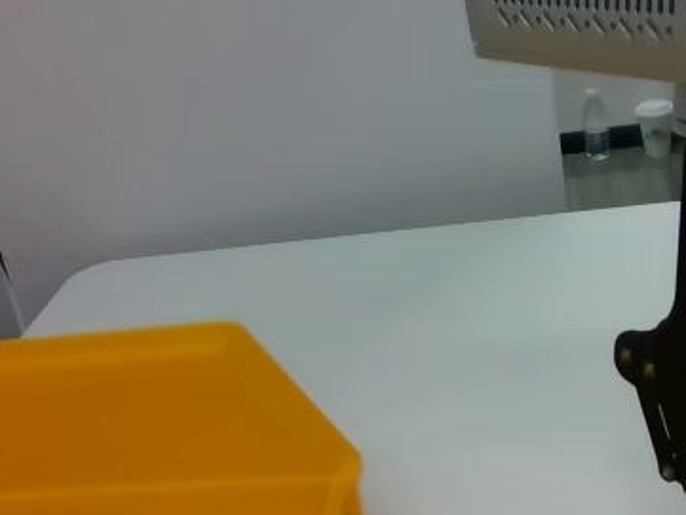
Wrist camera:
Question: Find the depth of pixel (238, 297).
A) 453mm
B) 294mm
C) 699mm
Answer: C)

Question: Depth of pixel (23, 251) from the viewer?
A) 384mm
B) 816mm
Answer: B)

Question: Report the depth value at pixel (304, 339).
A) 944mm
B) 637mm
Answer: B)

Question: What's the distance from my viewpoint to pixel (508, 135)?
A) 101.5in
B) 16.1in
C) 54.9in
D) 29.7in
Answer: D)

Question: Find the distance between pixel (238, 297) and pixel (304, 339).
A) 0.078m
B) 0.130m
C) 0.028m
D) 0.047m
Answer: A)

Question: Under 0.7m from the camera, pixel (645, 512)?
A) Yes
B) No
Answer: A)

